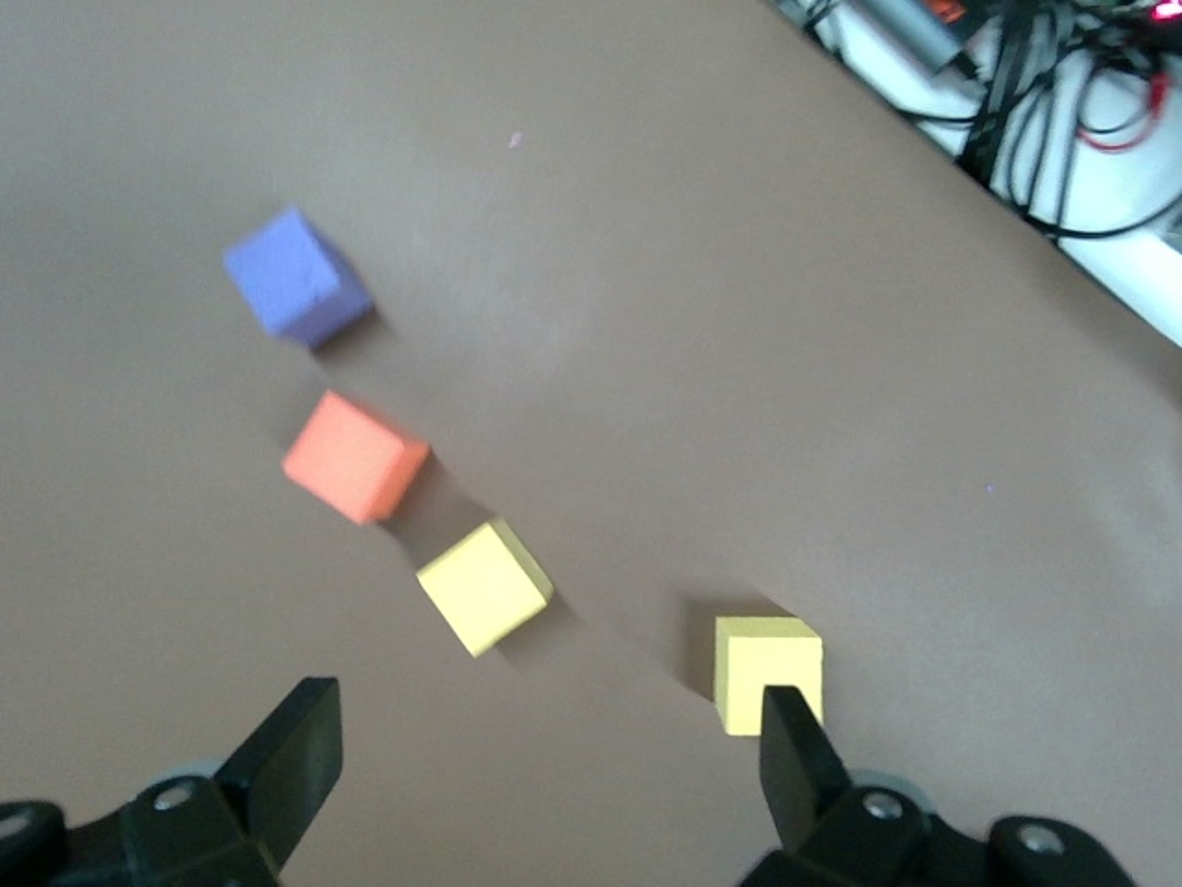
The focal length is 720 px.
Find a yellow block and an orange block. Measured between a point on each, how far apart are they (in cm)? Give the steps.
Yellow block: pixel (486, 583), depth ≈ 45.9 cm
Orange block: pixel (351, 457), depth ≈ 46.3 cm
Offset in the image plane ≈ 11.9 cm
Depth offset = 46.3 − 45.9 = 0.4 cm
Straight-line distance = √(offset in the image plane² + depth offset²) = √(11.9² + 0.4²) = 11.9 cm
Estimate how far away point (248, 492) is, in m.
0.524
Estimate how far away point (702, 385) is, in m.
0.514
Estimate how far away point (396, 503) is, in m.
0.520
